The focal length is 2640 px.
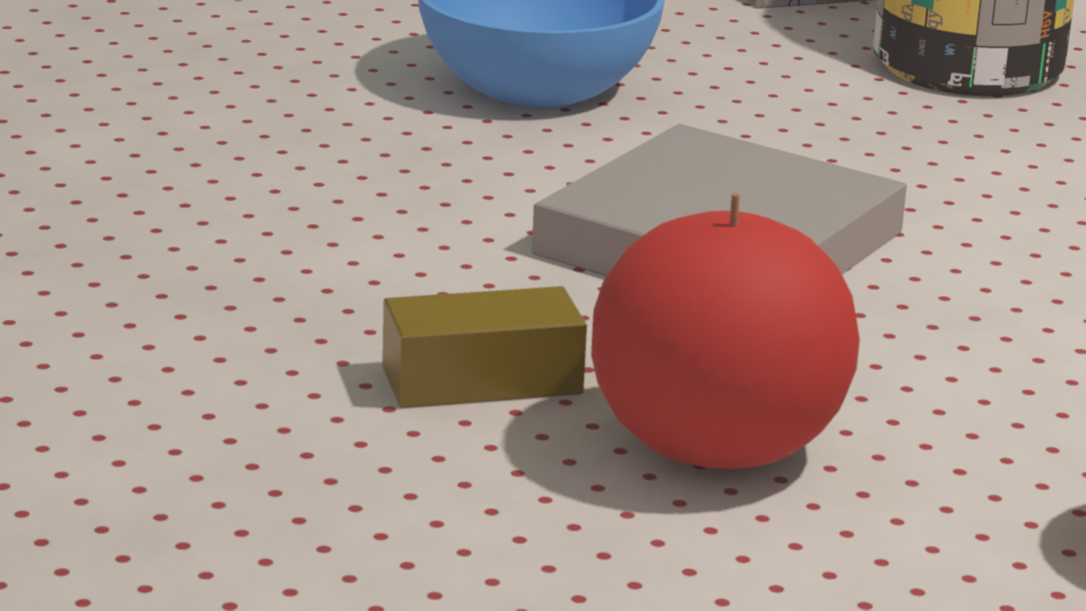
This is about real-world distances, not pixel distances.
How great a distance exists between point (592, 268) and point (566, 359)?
101 mm

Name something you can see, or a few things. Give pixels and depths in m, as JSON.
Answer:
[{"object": "box", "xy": [484, 346], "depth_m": 0.847}]

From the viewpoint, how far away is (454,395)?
2.795 ft

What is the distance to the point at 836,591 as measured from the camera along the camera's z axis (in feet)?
2.48

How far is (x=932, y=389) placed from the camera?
878mm

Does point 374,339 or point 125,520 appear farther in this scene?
point 374,339

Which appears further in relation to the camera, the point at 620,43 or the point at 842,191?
the point at 620,43

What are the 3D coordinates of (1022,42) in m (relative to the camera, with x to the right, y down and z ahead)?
(0.204, -0.112, 1.124)

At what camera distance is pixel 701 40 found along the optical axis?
1.19 m

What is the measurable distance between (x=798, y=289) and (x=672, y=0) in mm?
475

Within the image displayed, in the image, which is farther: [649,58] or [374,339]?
[649,58]

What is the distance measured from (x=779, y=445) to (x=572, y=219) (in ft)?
0.59

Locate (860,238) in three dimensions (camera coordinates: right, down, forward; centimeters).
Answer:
(11.6, -2.5, 96.5)

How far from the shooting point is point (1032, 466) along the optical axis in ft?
2.73

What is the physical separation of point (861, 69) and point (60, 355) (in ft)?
1.42

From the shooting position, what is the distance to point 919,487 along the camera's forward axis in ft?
2.68

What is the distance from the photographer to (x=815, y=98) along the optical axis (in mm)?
1126

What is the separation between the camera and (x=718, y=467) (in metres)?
0.81
